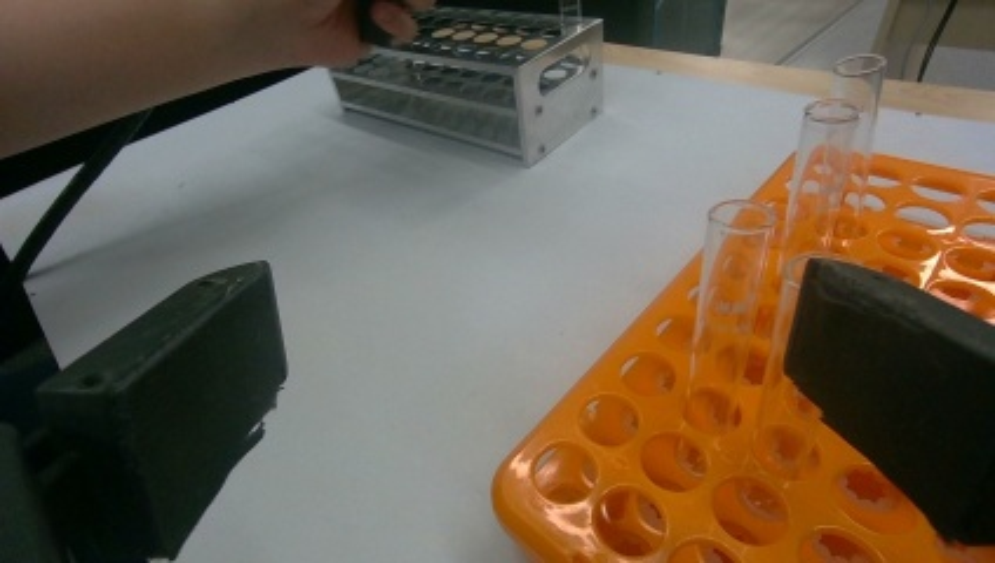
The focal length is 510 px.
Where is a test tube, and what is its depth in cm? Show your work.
Location: (740, 219)
Endpoints: (698, 311), (751, 321)
Span in the image = √((751 − 698)² + (321 − 311)²) = 54 px
True span ≈ 1.4 cm
Depth = focal length × true span ÷ span in the image = 510 × 1.4 ÷ 54 = 13.2 cm
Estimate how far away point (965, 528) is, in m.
0.061
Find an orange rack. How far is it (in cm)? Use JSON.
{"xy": [620, 486], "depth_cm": 14.5}
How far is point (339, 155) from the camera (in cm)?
43.9
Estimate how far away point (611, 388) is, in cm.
16.9
